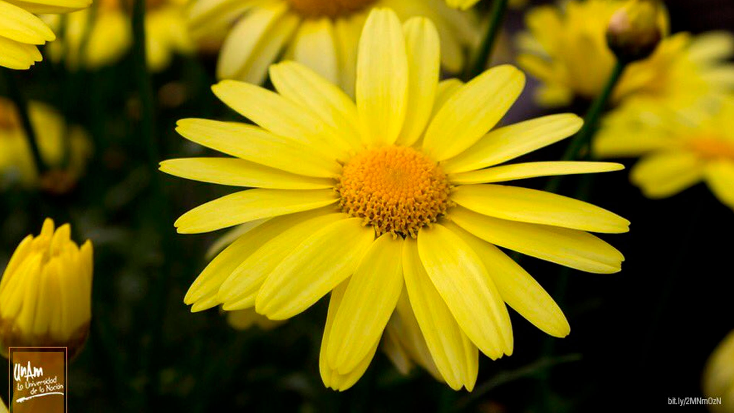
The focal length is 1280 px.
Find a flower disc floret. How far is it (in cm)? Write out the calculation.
Position in the image: (393, 190)
Edge pixels: (339, 181), (448, 197)
Size in the image = sqrt((448 - 339)^2 + (197 - 181)^2) = 110 px
Physical size ≈ 1.5 cm
Distance = focal length * physical size / size in the image = 1280 * 1.5 / 110 = 17.5 cm
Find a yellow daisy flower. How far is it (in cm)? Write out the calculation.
Position in the image: (388, 204)
Edge pixels: (161, 168), (619, 256)
Size in the image = sqrt((619 - 161)^2 + (256 - 168)^2) = 466 px
Physical size ≈ 6.1 cm
Distance = focal length * physical size / size in the image = 1280 * 6.1 / 466 = 16.8 cm
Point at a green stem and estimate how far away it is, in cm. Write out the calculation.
Position in the image: (588, 122)
Edge pixels: (550, 190), (624, 62)
Size in the image = sqrt((624 - 550)^2 + (190 - 62)^2) = 148 px
Physical size ≈ 2.1 cm
Distance = focal length * physical size / size in the image = 1280 * 2.1 / 148 = 18.2 cm
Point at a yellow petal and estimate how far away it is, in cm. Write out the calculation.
Position in the image: (537, 207)
Edge pixels: (452, 192), (628, 225)
Size in the image = sqrt((628 - 452)^2 + (225 - 192)^2) = 179 px
Physical size ≈ 2.3 cm
Distance = focal length * physical size / size in the image = 1280 * 2.3 / 179 = 16.4 cm
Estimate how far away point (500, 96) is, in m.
0.175
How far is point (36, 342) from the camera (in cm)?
16.5
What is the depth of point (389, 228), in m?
0.172
